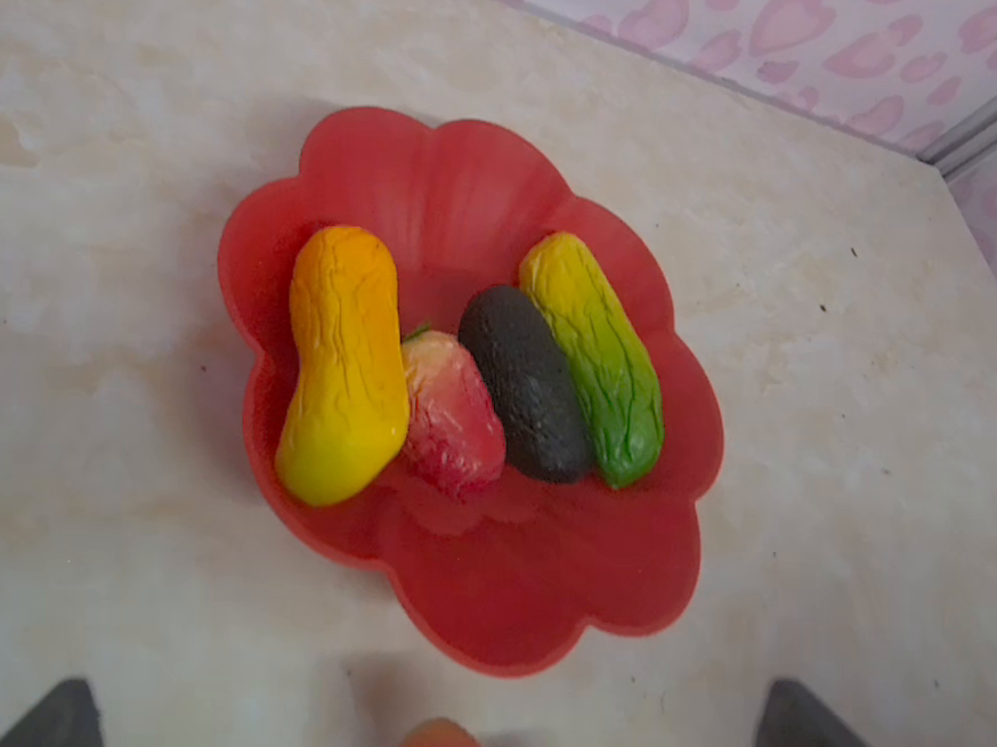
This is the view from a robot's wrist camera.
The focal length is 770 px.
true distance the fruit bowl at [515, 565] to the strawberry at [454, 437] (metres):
0.063
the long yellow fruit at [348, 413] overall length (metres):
0.110
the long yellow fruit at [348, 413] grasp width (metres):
0.040
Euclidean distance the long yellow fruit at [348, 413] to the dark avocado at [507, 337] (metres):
0.103
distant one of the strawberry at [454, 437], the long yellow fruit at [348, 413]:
strawberry
